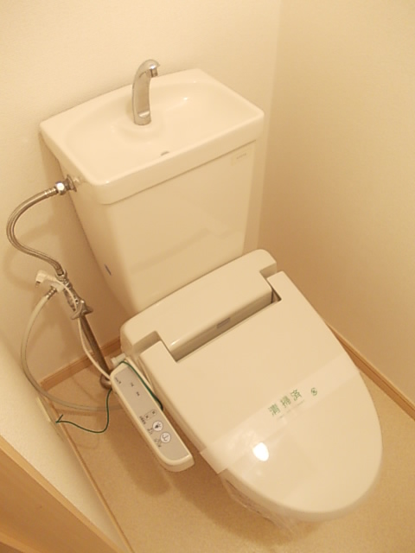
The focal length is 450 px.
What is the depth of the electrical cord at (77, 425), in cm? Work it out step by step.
Opposite edges: (55, 422), (111, 393)
Actual size ≈ 14.8 cm
Apparent size = sqrt((111 - 55)^2 + (422 - 393)^2) = 63 px
Distance from the camera = focal length * actual size / apparent size = 450 * 14.8 / 63 = 105.7 cm
